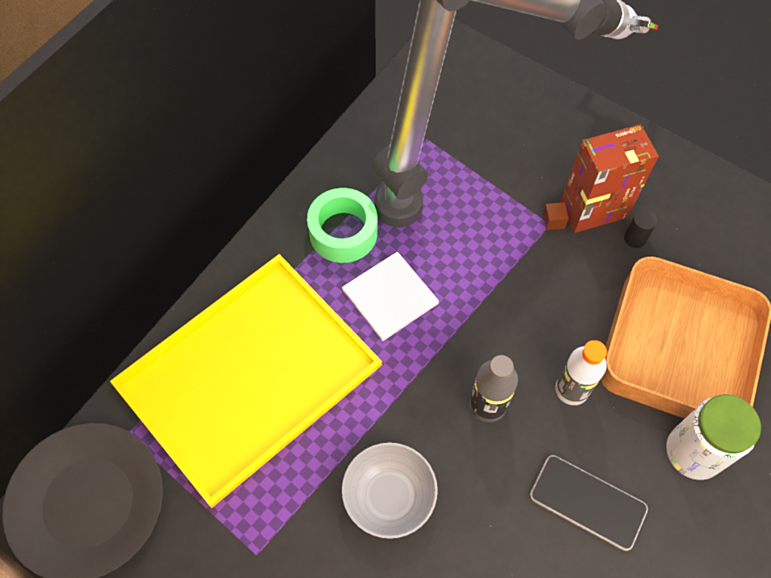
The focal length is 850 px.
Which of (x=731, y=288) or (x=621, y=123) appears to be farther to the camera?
(x=621, y=123)

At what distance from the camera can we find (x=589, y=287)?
134.6 cm

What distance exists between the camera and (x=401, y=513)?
118.7 centimetres

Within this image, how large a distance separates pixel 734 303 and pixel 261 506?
783 mm

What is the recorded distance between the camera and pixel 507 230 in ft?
4.56

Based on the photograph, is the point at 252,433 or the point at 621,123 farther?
the point at 621,123

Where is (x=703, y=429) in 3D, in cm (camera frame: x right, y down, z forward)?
(41.0, 18.1, 109.9)

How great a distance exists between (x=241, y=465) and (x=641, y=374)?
60.5 cm

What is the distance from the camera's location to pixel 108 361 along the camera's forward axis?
1562 mm

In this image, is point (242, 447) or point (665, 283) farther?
point (665, 283)

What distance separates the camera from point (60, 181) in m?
1.17

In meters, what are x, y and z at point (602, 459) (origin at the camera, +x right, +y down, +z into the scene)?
(0.312, 0.245, 1.226)

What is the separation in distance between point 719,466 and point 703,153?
57.5cm

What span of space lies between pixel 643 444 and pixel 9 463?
40.97 inches

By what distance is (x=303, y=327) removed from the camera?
1.31m

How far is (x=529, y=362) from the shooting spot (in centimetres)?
129.1

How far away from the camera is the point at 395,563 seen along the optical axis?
3.809 feet
